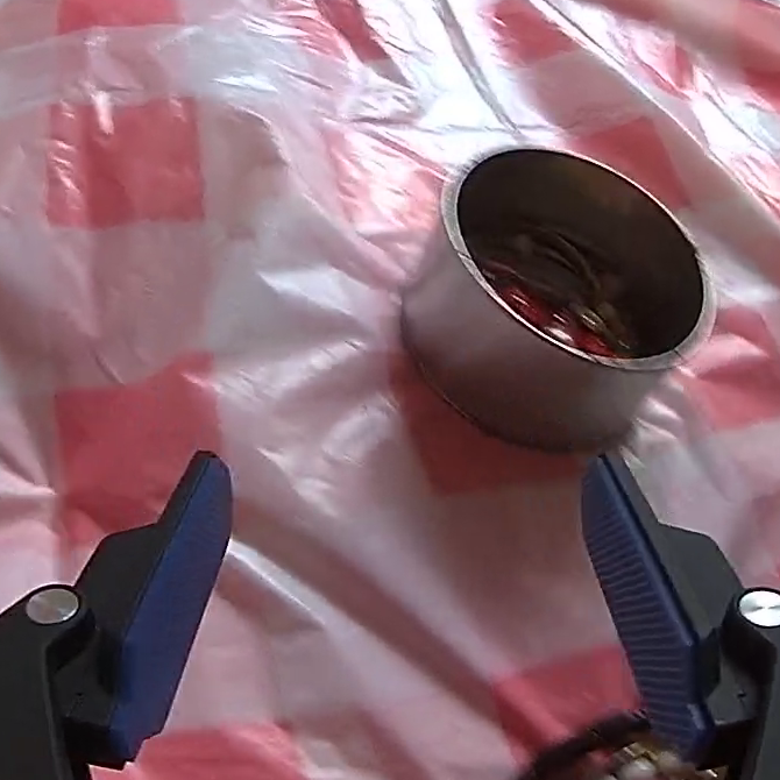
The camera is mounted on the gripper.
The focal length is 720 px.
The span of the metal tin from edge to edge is 3 inches.
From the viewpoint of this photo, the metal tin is 8 inches away.
